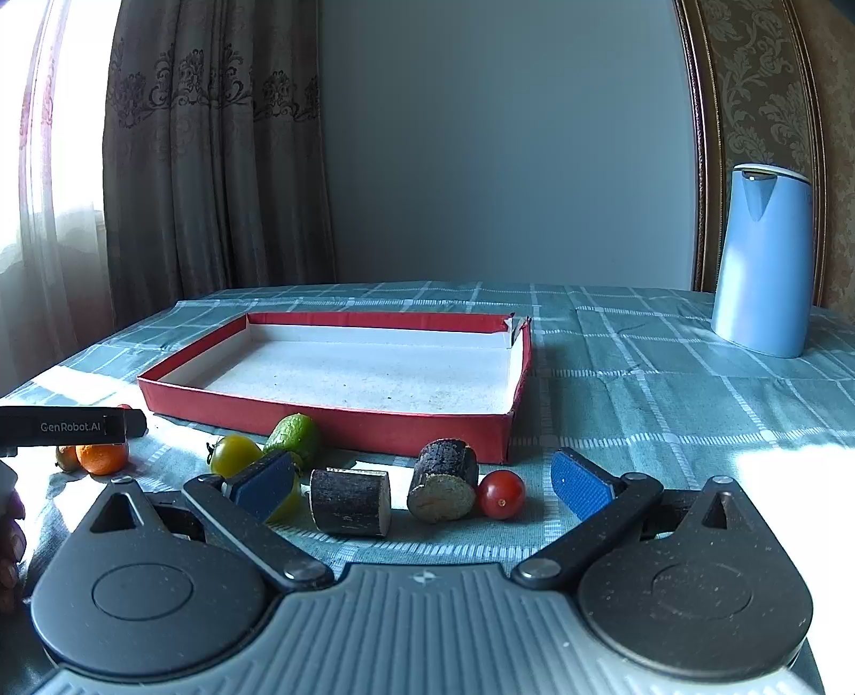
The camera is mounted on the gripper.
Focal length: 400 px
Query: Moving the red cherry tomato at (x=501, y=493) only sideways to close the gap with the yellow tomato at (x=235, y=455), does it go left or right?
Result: Left
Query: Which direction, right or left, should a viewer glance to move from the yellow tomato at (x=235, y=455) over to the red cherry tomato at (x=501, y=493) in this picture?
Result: Right
